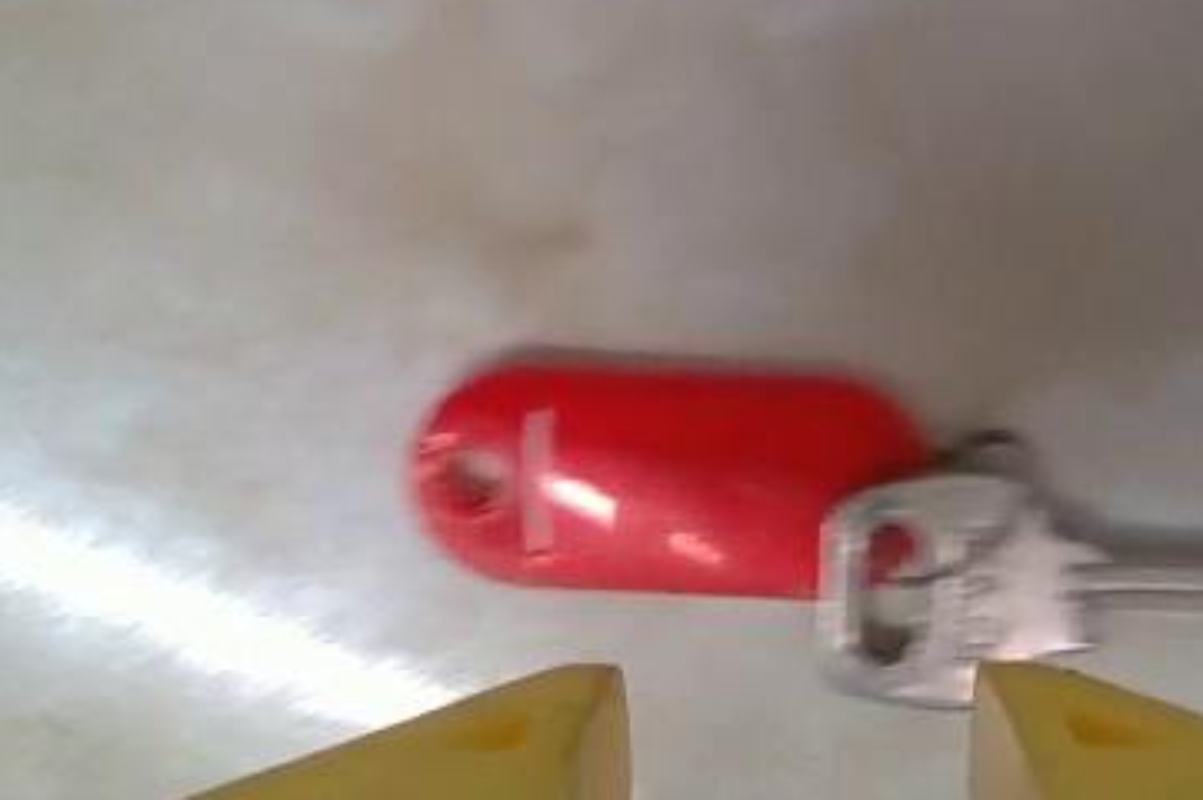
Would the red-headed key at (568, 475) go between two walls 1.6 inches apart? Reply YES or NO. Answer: YES
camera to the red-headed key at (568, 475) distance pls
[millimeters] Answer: 122 millimeters
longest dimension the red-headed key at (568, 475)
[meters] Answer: 0.042 meters
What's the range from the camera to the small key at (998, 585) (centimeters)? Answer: 12.7 centimeters
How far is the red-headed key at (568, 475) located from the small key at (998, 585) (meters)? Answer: 0.043 meters
